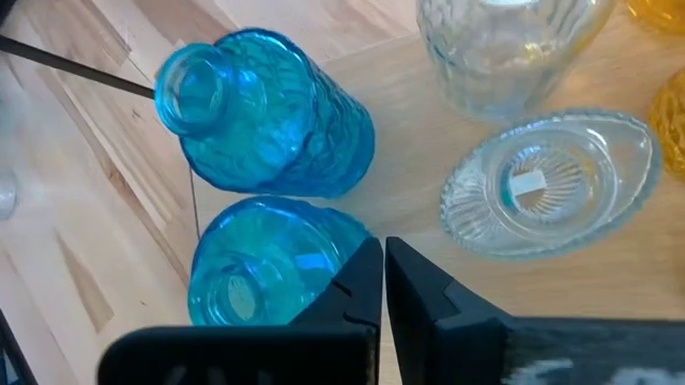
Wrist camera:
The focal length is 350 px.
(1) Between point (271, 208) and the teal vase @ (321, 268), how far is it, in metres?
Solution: It comes to 0.031 metres.
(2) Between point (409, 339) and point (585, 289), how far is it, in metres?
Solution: It comes to 0.134 metres.
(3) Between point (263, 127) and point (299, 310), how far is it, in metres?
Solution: It comes to 0.063 metres.
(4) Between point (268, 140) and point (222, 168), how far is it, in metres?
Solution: It comes to 0.022 metres.
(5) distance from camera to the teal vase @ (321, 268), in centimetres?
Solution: It's roughly 12.0 centimetres from the lens.
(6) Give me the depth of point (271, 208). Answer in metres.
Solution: 0.132 metres or so.
